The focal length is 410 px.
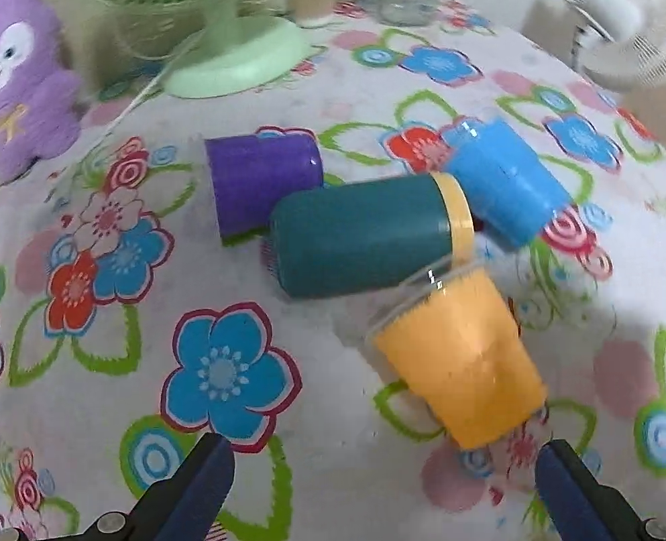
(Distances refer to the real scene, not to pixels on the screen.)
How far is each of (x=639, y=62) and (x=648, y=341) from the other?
65.5cm

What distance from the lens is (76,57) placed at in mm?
392

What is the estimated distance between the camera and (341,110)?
1.176ft

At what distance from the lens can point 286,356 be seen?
238 millimetres

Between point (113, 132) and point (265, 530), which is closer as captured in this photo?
point (265, 530)

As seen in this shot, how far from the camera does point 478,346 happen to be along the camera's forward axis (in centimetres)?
17.2

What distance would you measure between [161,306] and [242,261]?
0.207ft

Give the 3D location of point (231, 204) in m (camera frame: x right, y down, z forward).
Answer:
(-0.061, -0.040, 0.240)

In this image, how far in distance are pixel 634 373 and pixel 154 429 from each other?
30.9 centimetres

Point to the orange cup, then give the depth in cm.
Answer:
(462, 361), 17.3 cm

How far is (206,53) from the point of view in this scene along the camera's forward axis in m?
0.400

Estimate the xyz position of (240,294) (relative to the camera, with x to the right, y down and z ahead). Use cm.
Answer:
(-6.0, 1.5, 26.2)

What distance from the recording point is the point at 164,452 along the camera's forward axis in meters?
0.209

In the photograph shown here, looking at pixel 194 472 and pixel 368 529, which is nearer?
pixel 194 472

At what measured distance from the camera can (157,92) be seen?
0.413 metres

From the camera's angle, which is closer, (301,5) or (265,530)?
(265,530)

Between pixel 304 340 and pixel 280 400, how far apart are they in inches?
1.54

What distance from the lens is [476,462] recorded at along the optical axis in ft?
0.643
